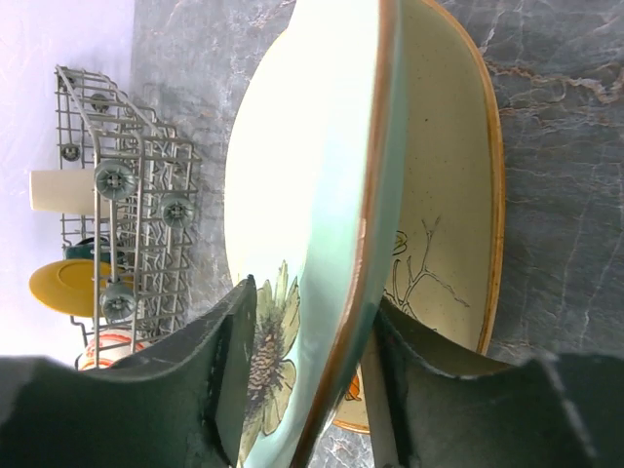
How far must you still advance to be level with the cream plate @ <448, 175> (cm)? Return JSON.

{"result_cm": 2.5}

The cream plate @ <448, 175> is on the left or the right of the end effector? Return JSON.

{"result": "right"}

